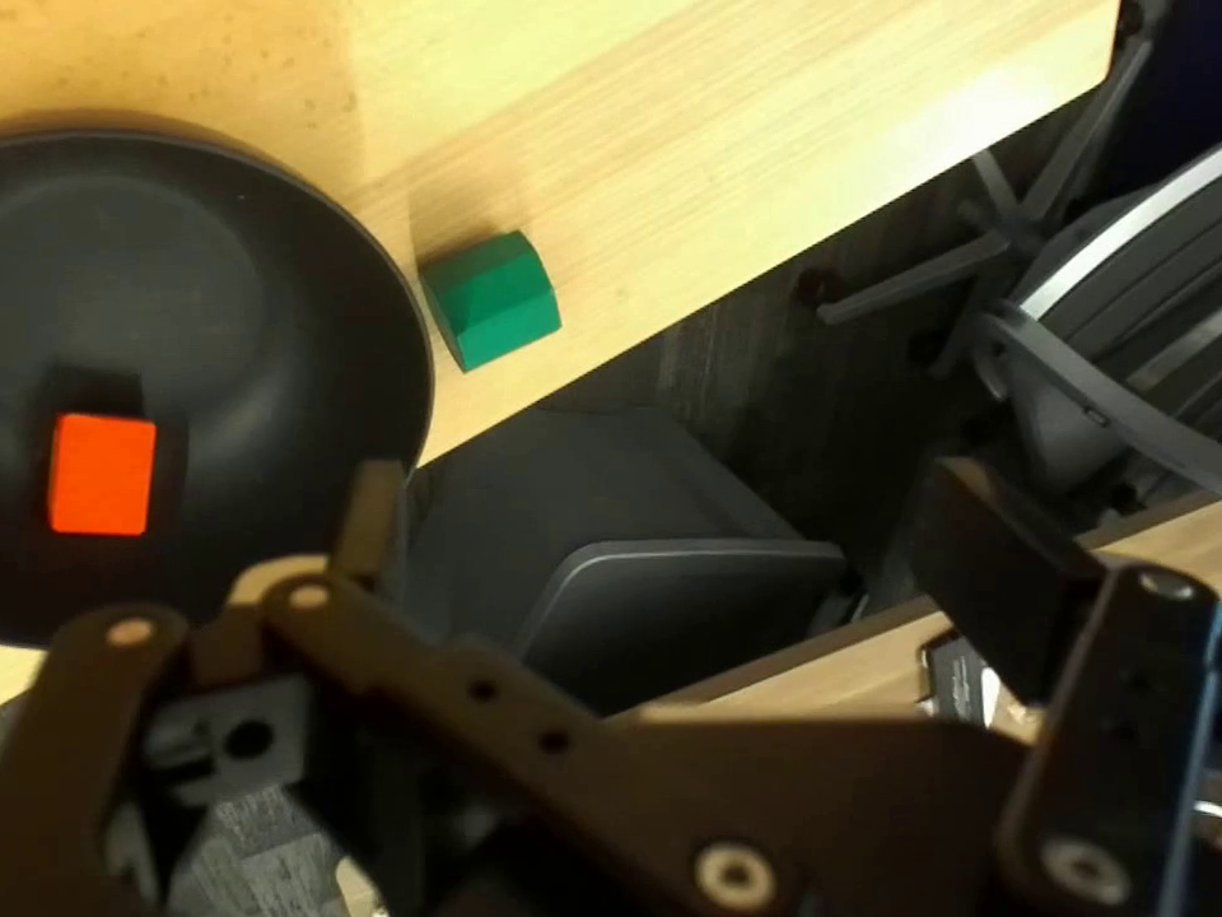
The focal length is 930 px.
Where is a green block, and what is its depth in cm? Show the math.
Location: (493, 299)
Endpoints: (469, 244), (514, 351)
Size in pixels = sqrt((514 - 469)^2 + (351 - 244)^2) = 116 px
True size: about 4.1 cm
Depth = focal length * true size / size in pixels = 930 * 4.1 / 116 = 32.9 cm
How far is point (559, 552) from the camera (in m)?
1.299
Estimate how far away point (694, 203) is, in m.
0.361
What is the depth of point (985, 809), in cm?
8.1
